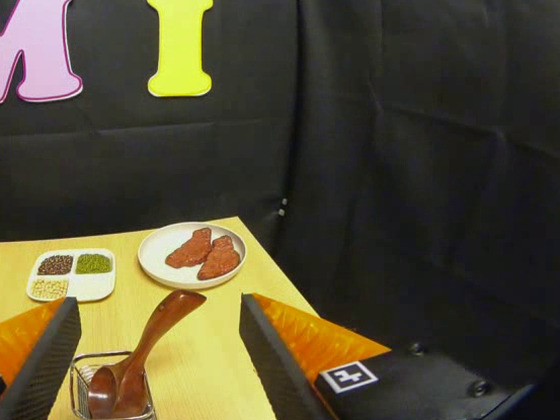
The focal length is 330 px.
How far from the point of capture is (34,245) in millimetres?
519

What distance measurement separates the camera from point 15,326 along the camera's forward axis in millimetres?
86

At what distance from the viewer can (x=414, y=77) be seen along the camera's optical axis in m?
0.684

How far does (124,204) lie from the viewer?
2.337ft

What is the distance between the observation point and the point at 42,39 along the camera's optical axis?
433 millimetres

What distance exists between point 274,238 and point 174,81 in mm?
654

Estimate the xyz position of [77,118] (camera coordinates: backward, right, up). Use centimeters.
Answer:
(-55.9, -42.2, 21.6)

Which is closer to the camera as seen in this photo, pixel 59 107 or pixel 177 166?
pixel 59 107

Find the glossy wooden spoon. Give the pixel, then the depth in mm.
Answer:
[133,364], 248 mm

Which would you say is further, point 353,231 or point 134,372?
point 353,231

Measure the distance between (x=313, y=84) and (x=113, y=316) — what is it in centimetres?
78.7

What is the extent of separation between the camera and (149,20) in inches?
21.93

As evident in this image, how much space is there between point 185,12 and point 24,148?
0.524 metres

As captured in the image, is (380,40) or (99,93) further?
(380,40)

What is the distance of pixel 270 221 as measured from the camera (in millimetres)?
1033

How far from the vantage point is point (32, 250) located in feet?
1.642

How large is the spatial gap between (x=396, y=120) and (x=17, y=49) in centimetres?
89.5

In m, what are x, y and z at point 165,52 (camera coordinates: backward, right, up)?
(-0.613, -0.238, 0.404)
